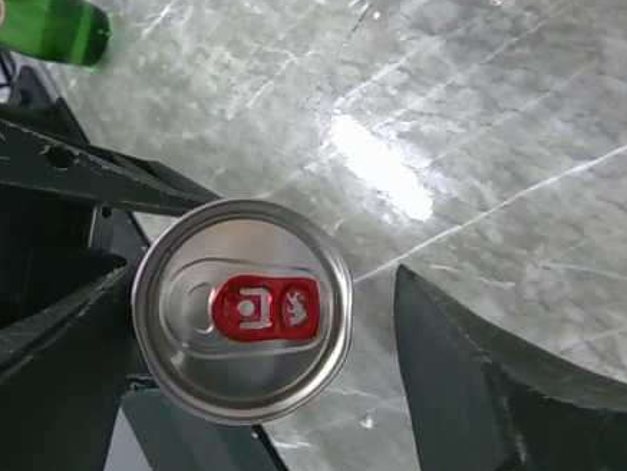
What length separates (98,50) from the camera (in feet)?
1.719

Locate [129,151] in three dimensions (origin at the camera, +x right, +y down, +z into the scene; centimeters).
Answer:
(-16.5, -7.5, 49.7)

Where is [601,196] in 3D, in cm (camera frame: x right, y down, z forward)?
(13.3, -1.8, 26.6)

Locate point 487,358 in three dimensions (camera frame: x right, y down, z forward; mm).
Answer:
(26, 18, 87)

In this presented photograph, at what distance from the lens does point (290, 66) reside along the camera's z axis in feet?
1.253

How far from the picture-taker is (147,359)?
4.97 inches

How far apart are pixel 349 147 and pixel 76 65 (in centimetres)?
32.5

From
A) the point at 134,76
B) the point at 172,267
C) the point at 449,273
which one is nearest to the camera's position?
the point at 172,267

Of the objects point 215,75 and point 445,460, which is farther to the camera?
point 215,75

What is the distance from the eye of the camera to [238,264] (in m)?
0.132

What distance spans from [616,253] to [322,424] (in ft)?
0.652

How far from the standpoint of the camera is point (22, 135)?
0.577 ft

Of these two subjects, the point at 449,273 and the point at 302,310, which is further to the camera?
the point at 449,273

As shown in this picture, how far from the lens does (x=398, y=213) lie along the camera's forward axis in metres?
0.330

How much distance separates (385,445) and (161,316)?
0.790 ft

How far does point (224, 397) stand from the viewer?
13.1 cm

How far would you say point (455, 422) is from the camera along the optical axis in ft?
0.296

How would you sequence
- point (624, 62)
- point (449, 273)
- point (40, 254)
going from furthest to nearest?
point (449, 273) → point (624, 62) → point (40, 254)

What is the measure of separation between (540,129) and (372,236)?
0.361 feet

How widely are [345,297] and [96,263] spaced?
0.135 metres

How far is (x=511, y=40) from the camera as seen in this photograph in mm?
291

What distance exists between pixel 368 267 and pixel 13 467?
27.5 centimetres

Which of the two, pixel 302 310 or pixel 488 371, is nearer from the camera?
pixel 488 371
